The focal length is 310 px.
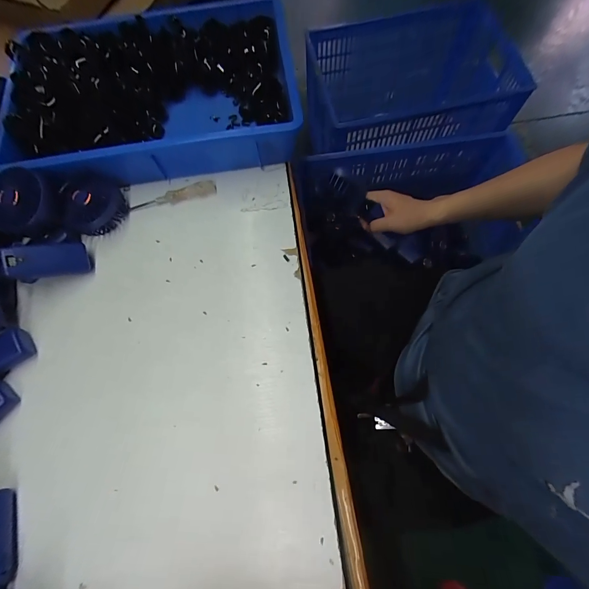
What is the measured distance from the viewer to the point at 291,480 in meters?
0.35

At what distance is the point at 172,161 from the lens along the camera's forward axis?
0.46m

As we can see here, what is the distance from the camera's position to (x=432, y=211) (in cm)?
50.4

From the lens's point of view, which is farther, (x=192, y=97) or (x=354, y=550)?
(x=192, y=97)

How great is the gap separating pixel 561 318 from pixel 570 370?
0.134ft

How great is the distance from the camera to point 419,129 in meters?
1.13

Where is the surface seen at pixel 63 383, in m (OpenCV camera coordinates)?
(-0.308, 0.118, 0.417)

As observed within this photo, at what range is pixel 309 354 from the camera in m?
0.40

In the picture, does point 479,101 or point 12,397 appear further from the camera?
point 479,101

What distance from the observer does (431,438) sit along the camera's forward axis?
43.9 centimetres

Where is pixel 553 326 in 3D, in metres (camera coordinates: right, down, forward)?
(0.208, 0.026, 0.248)

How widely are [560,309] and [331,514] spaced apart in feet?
1.00

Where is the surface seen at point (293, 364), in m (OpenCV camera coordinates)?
(-0.001, 0.089, 0.394)

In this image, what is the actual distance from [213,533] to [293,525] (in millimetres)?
88

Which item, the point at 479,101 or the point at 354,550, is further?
the point at 479,101

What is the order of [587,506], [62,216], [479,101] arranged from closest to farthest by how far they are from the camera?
[587,506]
[62,216]
[479,101]

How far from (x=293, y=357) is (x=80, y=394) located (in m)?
0.29

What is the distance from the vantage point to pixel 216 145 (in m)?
0.44

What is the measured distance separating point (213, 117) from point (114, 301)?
343 millimetres

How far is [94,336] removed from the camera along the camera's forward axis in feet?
1.41

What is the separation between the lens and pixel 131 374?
0.41 metres

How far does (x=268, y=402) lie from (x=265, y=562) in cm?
16.2

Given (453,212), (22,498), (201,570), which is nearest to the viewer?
(201,570)
